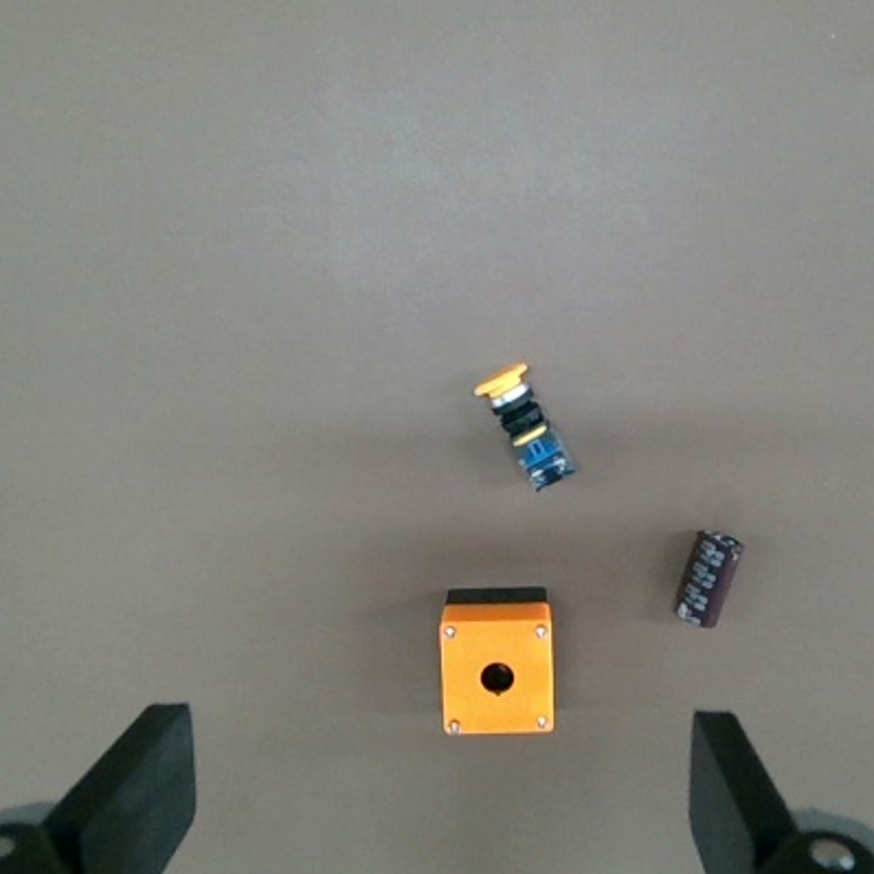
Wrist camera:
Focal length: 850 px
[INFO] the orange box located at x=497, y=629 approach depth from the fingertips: 37.2 cm
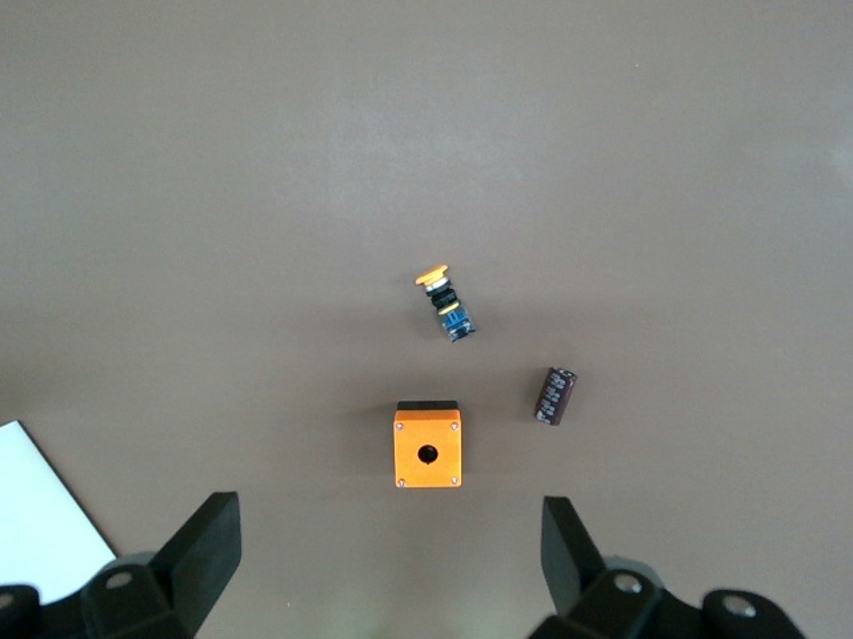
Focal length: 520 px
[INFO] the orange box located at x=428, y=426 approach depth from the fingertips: 38.0 cm
